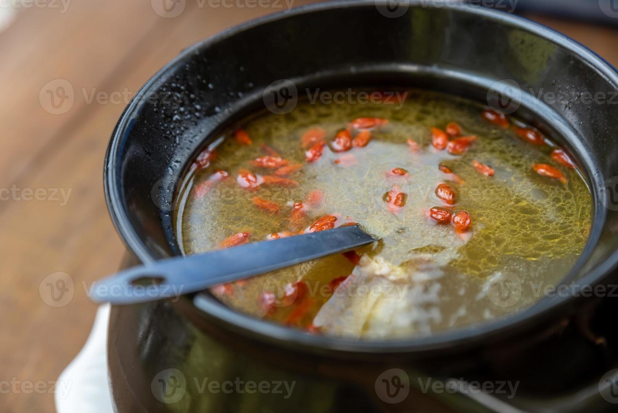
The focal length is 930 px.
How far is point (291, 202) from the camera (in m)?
0.460
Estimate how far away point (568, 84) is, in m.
0.467
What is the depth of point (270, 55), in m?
0.503
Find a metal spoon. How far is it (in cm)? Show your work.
Pixel: (222, 267)
Opposite edges: (89, 294), (368, 235)
Size in pixels = √((368 − 89)² + (294 − 235)²) = 285 px
Real size ≈ 11.0 cm
Depth = focal length × real size ÷ size in pixels = 930 × 11.0 ÷ 285 = 35.9 cm
